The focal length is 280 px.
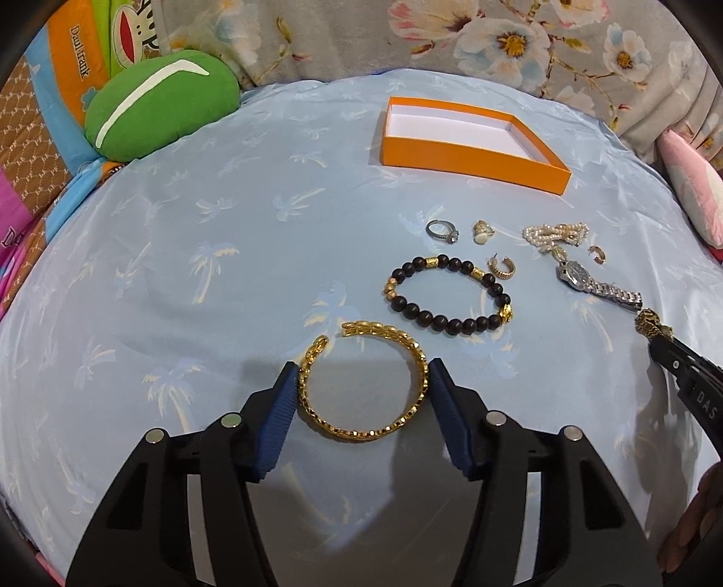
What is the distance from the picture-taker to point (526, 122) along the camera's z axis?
362 millimetres

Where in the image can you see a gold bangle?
(361,384)

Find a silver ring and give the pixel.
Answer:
(443,231)

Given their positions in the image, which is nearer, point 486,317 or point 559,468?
point 559,468

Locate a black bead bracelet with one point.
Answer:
[447, 294]

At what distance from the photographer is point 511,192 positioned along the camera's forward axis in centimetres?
23.0

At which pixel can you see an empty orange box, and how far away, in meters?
(470, 149), 0.223 meters

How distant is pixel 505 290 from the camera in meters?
0.156

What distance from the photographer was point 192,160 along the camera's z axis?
298 mm

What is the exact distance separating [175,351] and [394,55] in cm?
63.4

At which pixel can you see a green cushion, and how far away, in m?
(163, 104), 0.333 m

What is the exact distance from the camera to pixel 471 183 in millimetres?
235

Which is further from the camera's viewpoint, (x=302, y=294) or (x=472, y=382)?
(x=302, y=294)

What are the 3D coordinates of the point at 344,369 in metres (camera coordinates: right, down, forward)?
(-0.008, 0.036, 0.128)

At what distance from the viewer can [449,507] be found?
3.37 inches

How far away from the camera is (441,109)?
35.4 centimetres

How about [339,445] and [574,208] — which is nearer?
[339,445]

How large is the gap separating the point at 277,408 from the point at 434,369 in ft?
0.212

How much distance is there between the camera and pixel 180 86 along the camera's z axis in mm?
343

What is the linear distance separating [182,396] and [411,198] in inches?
8.32

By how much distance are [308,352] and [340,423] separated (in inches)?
1.48

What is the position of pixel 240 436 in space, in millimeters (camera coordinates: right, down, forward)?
(-36, 43, 70)
